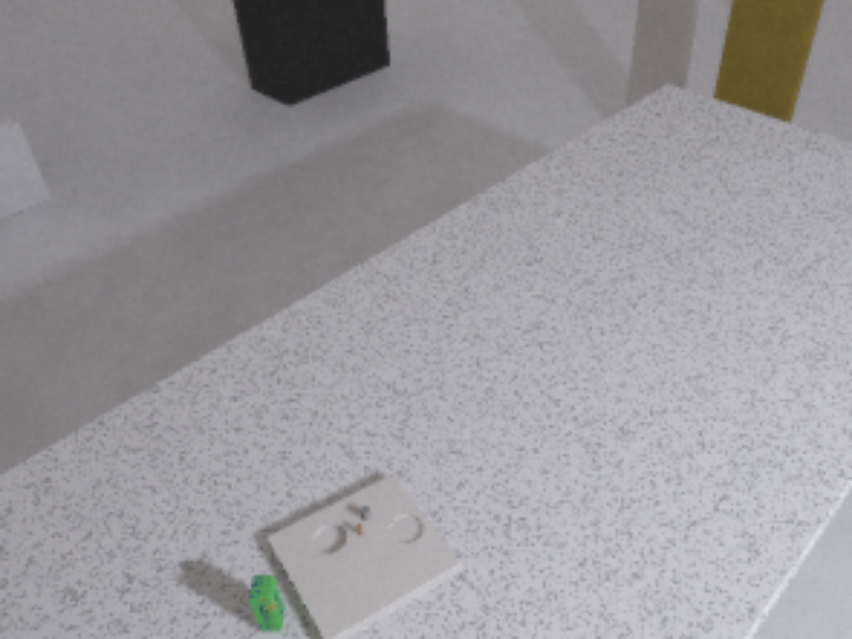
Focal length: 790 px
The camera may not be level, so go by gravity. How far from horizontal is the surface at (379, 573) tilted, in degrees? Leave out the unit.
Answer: 0
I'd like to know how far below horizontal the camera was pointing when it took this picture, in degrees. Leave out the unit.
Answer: 40
